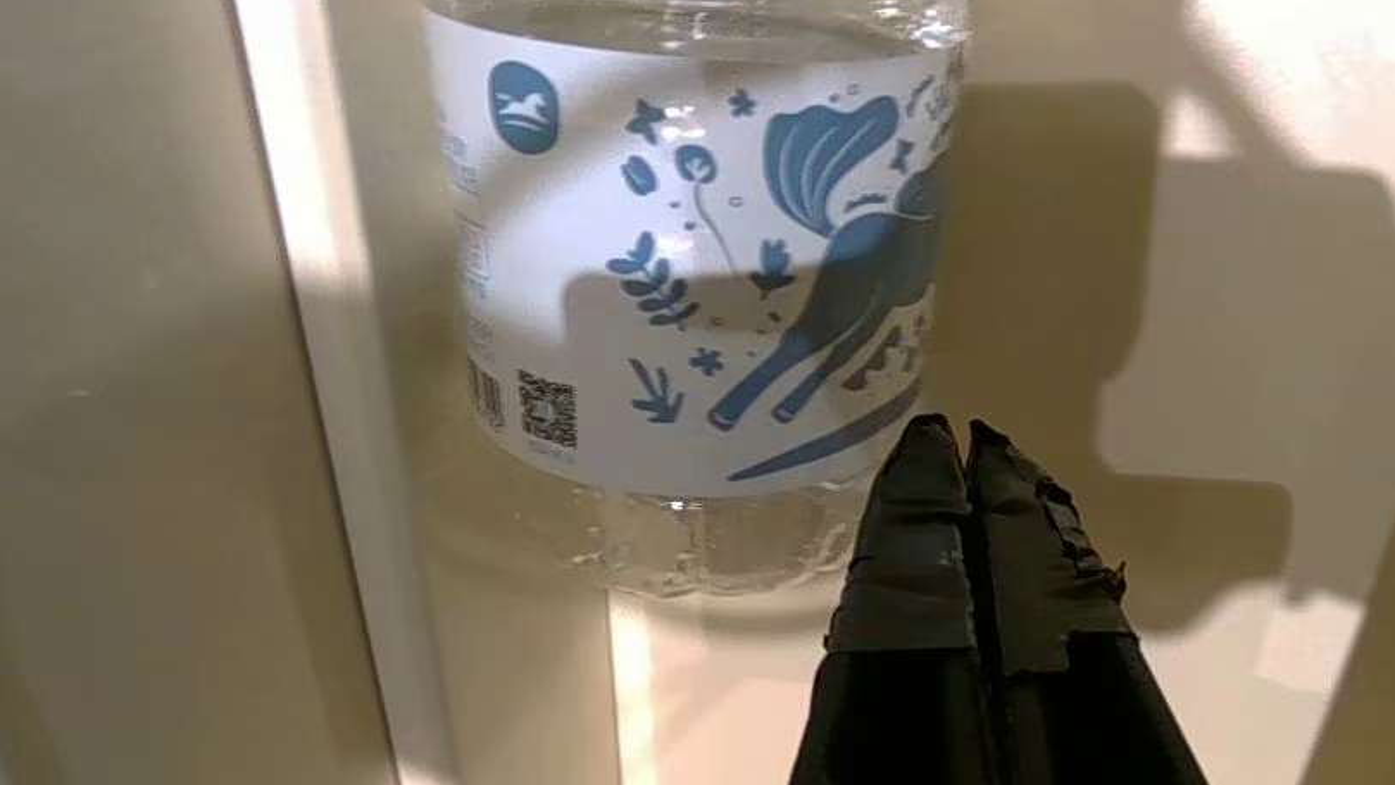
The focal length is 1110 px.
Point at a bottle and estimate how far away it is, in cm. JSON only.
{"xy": [695, 50], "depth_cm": 12.1}
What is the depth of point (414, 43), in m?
0.138
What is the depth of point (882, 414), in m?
0.153
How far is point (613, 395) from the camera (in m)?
0.141
